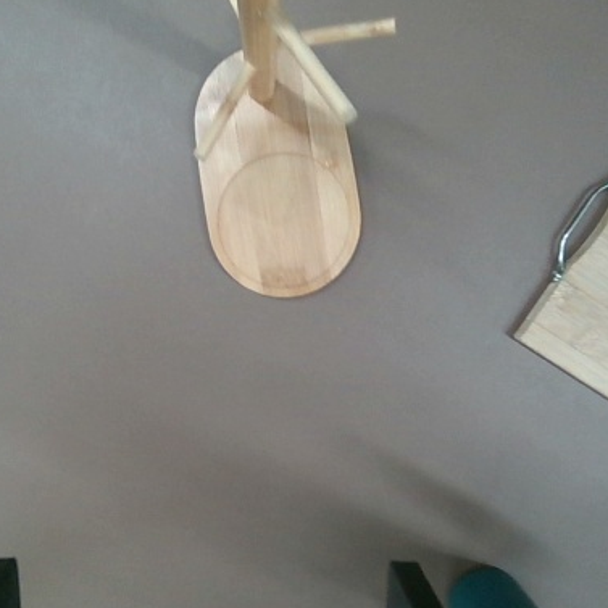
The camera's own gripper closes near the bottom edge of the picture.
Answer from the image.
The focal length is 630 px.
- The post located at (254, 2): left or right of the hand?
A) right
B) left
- A
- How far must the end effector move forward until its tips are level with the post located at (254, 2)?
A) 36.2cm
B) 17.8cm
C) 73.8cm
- B
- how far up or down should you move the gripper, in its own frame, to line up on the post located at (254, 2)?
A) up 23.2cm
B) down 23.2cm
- A
